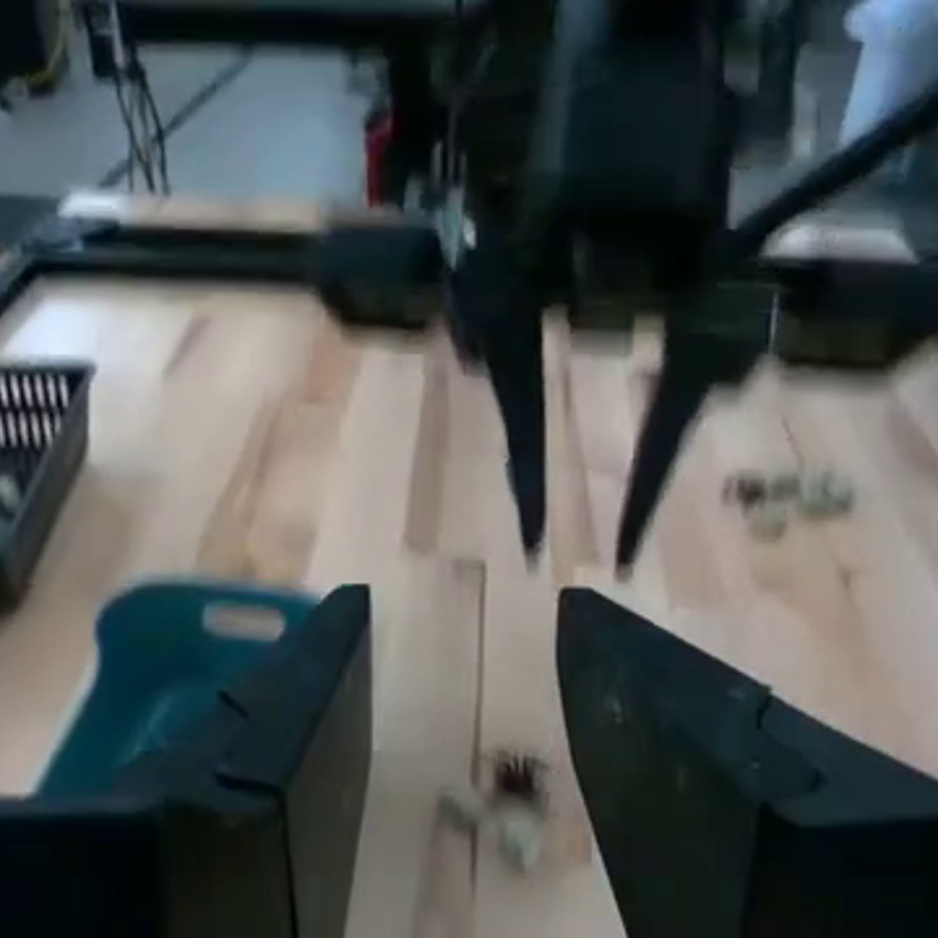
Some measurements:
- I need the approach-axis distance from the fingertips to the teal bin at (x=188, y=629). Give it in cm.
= 20.1
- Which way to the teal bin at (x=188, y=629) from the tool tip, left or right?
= left
